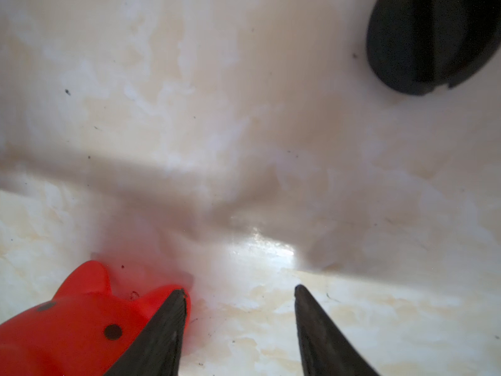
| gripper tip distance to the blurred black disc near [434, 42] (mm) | 114 |
